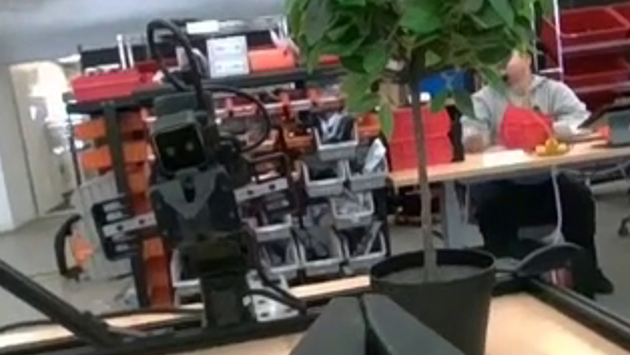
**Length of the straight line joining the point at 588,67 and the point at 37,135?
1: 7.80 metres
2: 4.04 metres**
2

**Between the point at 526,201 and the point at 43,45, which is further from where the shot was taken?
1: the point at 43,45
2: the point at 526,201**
1

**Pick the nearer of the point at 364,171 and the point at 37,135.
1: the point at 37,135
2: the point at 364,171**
2

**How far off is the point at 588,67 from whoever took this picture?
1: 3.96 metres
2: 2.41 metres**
1

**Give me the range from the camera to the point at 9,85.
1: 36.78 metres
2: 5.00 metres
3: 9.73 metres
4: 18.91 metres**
2

